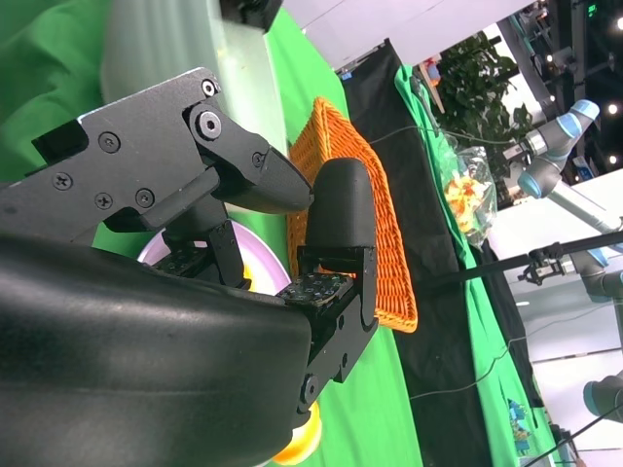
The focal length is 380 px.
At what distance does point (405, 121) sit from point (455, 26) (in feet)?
5.69

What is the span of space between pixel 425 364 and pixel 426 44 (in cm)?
225.9

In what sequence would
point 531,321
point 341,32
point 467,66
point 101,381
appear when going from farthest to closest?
point 467,66 → point 341,32 → point 531,321 → point 101,381

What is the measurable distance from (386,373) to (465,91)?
12.930 ft

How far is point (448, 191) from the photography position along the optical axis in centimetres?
95.7

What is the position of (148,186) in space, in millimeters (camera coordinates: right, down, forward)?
(-41, -11, 93)

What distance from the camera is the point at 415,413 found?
777 millimetres

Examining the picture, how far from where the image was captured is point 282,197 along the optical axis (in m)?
0.14

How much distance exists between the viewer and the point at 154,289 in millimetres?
73

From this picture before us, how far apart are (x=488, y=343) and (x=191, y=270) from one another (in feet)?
2.70

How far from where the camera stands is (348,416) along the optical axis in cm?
41.3

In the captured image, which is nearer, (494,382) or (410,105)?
(494,382)

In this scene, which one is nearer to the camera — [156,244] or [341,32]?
[156,244]

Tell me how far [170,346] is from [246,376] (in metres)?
0.02

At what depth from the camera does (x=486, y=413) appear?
717mm

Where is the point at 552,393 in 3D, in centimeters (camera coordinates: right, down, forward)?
(92.4, 63.0, 146.1)

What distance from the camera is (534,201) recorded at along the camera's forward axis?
170.7cm

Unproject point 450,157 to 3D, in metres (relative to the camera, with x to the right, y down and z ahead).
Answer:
(0.356, -0.199, 0.999)

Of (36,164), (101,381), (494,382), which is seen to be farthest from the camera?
(494,382)

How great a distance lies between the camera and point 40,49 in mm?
254

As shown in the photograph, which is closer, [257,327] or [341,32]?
[257,327]

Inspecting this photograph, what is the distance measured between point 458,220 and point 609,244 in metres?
0.33

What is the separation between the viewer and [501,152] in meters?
1.10
